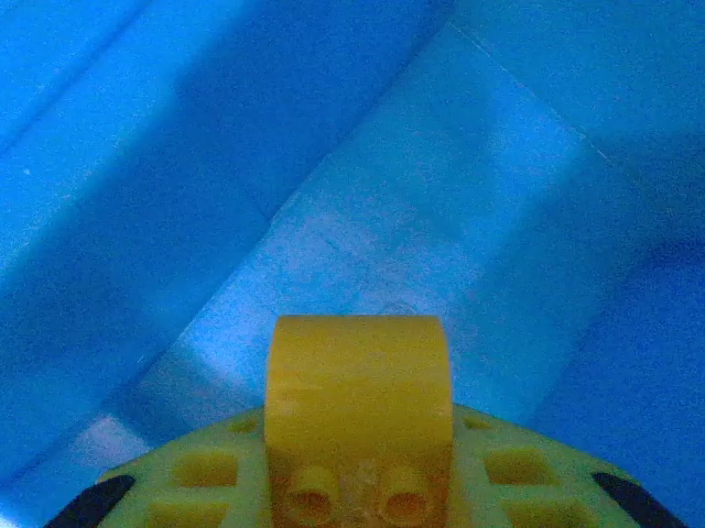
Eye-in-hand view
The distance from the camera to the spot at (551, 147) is 179 millimetres.
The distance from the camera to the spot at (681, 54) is 124 millimetres.
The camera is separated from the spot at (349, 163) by 172 millimetres.
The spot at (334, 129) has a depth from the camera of 149 millimetres.
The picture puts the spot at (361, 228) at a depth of 171 millimetres.
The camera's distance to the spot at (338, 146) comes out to 170 millimetres.
